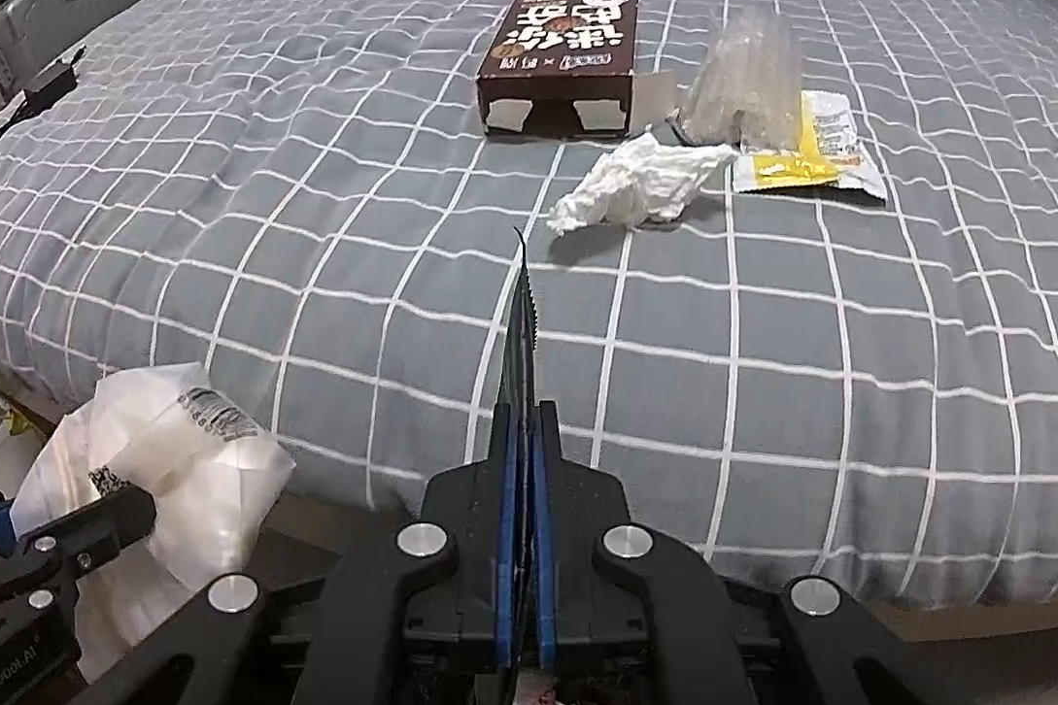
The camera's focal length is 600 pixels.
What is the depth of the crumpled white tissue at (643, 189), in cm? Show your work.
Real size ≈ 4.4 cm
Edge pixels: (607, 154), (674, 220)
Apparent size = √((674 - 607)² + (220 - 154)²) = 94 px
Depth = focal length · real size / apparent size = 600 · 4.4 / 94 = 28.1 cm
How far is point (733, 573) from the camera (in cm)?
20.3
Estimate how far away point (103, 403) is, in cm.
16.8
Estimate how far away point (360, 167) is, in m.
0.35
